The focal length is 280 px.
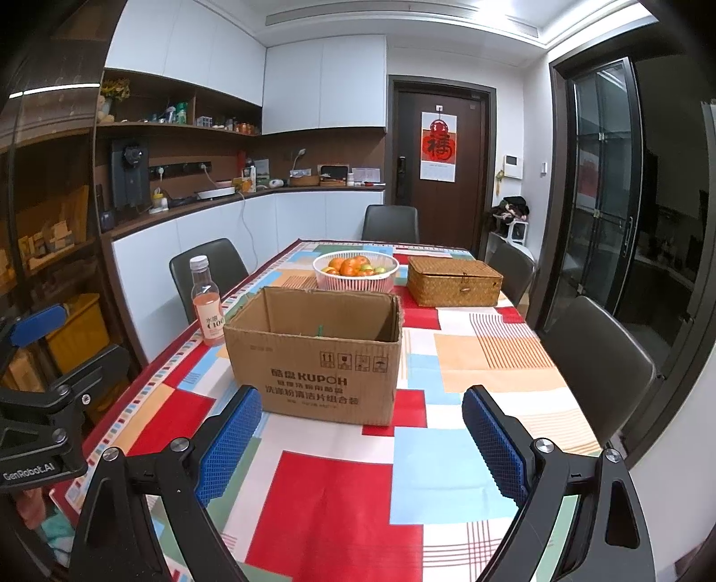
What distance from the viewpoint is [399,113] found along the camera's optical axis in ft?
6.711

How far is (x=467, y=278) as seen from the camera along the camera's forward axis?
693mm

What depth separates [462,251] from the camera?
1.262 metres

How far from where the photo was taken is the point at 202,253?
0.958 m

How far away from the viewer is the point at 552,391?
41.8cm

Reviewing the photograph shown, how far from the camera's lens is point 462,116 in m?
1.975

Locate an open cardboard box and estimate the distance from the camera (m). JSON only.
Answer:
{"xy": [313, 353], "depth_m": 0.323}

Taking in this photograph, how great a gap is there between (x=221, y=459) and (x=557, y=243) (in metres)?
2.208

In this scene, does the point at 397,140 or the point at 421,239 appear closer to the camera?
the point at 397,140

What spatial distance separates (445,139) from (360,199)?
41.54 inches

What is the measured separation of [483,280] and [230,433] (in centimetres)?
73.3

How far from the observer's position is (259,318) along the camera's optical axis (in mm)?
445

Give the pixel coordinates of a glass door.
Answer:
[603, 213]

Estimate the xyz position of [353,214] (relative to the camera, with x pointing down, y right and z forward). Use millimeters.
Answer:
(-739, -70, 2090)

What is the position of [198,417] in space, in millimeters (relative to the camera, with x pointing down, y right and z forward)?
(177, -266, 365)

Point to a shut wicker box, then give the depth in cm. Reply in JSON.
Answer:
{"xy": [455, 280], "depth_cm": 69.3}

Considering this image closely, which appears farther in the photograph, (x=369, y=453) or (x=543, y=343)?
(x=543, y=343)

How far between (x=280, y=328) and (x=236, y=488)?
289 mm

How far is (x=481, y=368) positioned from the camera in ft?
1.624

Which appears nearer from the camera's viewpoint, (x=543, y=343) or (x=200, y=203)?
(x=543, y=343)
